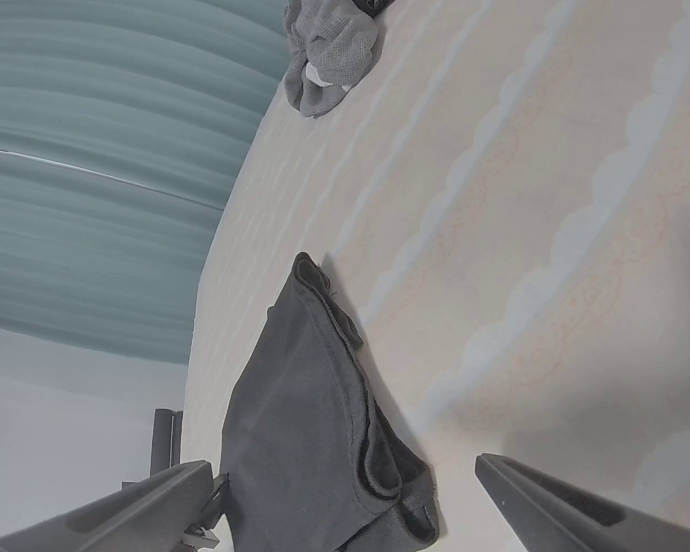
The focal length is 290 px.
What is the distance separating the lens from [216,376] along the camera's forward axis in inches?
20.78

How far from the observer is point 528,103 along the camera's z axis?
121 mm

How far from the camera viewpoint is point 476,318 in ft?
0.387

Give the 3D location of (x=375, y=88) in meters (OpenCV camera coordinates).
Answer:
(0.031, -0.188, 0.268)

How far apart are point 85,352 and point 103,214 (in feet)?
4.470

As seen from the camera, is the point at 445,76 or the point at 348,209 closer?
the point at 445,76

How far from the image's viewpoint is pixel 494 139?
0.135 metres

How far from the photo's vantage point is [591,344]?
0.075 m

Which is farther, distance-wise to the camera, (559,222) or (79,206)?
(79,206)

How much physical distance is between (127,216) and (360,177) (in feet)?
5.992

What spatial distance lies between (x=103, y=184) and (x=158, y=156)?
378 millimetres

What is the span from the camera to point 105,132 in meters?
1.163

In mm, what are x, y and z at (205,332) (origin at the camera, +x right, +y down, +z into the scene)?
(-420, 162, 803)

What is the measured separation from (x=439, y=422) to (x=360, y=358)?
70 mm

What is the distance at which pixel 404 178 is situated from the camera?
19.1cm

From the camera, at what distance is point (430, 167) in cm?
17.2

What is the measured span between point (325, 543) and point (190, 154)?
1.731 m

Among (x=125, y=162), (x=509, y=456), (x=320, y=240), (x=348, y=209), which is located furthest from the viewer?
(x=125, y=162)

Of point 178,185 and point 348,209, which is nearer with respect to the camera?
point 348,209

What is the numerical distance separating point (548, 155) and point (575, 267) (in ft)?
0.174

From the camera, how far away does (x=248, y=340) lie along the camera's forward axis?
1.283 feet

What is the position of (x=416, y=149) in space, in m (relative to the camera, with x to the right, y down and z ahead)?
(0.048, -0.086, 0.188)

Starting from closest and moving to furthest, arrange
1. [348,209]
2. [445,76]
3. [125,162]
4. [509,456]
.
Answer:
1. [509,456]
2. [445,76]
3. [348,209]
4. [125,162]
